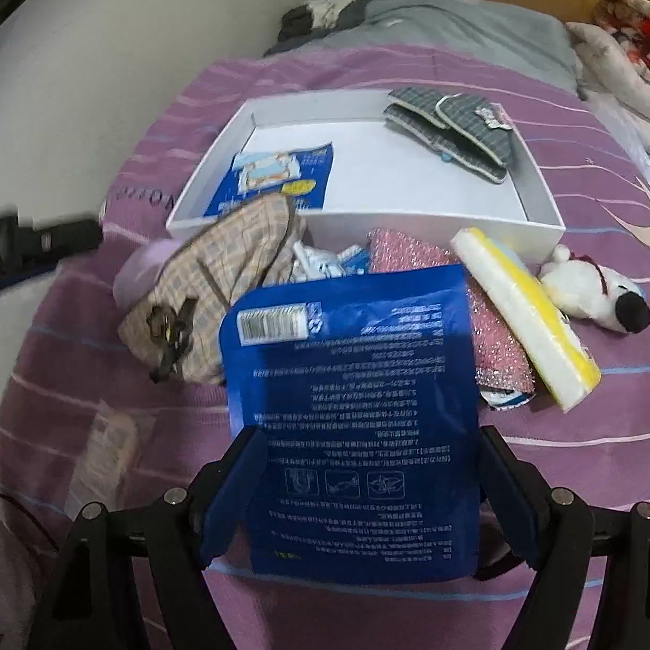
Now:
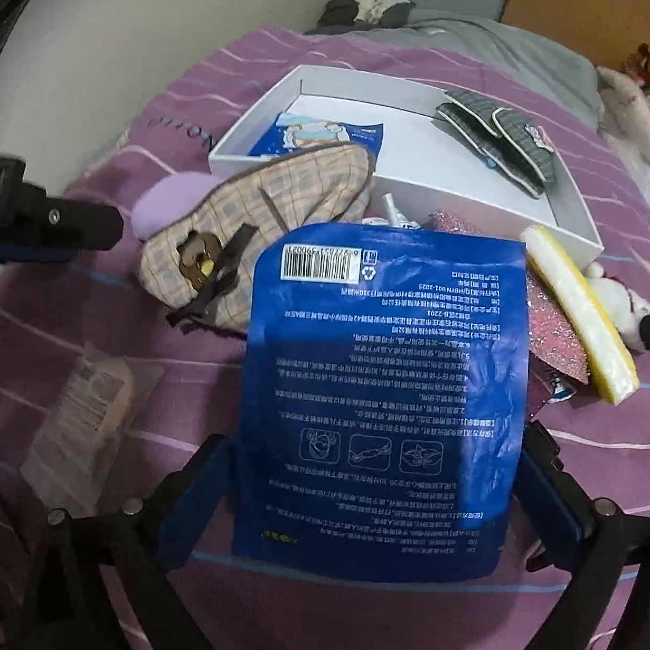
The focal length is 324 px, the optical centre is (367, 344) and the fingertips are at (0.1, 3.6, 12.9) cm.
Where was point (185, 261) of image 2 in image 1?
[153, 331]
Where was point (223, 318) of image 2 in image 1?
[187, 375]
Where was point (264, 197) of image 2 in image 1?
[201, 267]
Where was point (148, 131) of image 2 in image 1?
[117, 205]
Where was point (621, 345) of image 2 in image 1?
[570, 346]
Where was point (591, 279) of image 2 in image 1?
[557, 264]
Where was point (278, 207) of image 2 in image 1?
[212, 273]
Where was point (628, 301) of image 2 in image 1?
[599, 282]
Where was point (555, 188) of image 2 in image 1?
[516, 168]
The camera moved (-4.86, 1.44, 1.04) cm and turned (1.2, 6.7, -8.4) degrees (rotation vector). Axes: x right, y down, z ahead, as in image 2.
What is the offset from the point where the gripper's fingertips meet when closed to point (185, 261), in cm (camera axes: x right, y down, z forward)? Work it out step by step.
Same point in image 1: (153, 331)
Lens distortion: too large to triangulate
Estimated depth ≈ 12.2 cm
Right of the camera ≈ -8.0 cm
Down from the camera ≈ -3.6 cm
Offset = (right, down, depth) - fingertips = (-8.0, -3.6, 12.2) - (0.1, 3.6, 12.9) = (-8.1, -7.2, -0.7) cm
Between the fingers? no
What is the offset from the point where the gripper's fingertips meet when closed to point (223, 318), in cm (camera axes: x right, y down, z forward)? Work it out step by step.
Same point in image 1: (187, 375)
Lens distortion: too large to triangulate
Estimated depth ≈ 11.9 cm
Right of the camera ≈ -5.7 cm
Down from the camera ≈ -1.0 cm
Offset = (right, down, depth) - fingertips = (-5.7, -1.0, 11.9) - (0.1, 3.6, 12.9) = (-5.8, -4.6, -1.0) cm
Between the fingers? no
